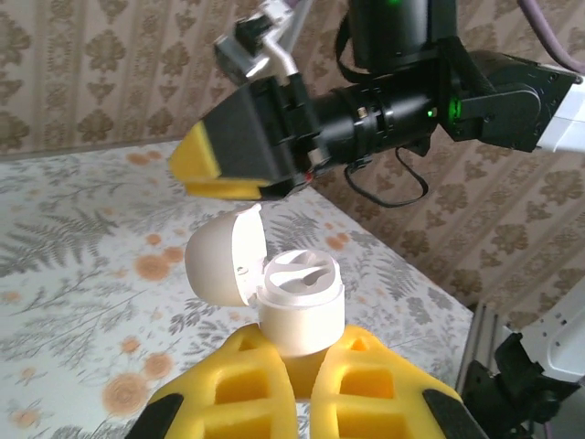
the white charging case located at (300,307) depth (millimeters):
74
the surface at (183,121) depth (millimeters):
809
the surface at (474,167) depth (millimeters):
729
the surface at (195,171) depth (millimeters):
214
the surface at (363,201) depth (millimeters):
883
